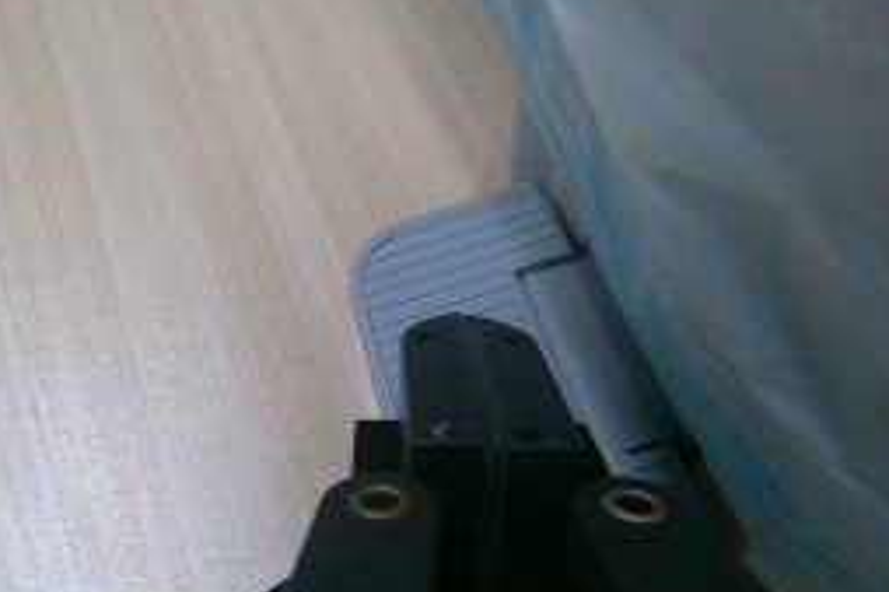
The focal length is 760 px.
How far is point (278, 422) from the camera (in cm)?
12.6
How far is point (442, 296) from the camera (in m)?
0.107
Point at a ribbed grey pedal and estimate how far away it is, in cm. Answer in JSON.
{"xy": [439, 264], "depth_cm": 11.1}
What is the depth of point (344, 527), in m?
0.064
